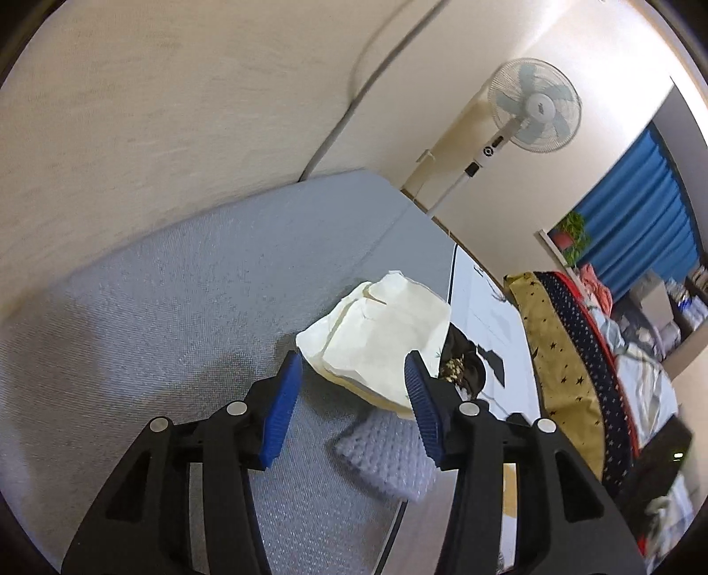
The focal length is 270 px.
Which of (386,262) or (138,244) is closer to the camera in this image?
(138,244)

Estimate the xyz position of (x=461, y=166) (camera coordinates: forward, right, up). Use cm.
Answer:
(127.1, 56.8, 65.1)

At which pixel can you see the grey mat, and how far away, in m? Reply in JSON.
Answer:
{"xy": [177, 288], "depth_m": 0.138}

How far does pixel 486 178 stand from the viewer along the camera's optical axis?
124.3 centimetres

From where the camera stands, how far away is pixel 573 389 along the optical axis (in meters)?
0.472

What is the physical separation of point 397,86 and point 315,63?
0.598ft

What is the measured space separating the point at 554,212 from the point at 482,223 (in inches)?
17.66

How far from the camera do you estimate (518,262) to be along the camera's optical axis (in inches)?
55.49

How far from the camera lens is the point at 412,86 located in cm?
31.6

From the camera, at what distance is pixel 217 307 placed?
0.150 m

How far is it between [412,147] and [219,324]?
0.798 meters

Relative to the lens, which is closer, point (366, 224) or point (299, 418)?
point (299, 418)

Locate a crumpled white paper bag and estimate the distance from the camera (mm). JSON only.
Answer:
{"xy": [381, 336], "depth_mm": 199}

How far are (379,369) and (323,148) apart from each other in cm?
24.3

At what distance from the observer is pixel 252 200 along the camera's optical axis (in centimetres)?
22.6

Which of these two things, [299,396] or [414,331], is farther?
[414,331]

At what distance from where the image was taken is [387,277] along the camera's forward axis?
0.770 ft

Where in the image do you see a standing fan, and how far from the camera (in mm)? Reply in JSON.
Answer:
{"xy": [527, 115], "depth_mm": 781}

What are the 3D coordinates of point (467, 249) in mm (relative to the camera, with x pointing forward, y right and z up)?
(1487, 656, 231)

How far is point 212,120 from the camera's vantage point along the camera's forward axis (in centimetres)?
12.4
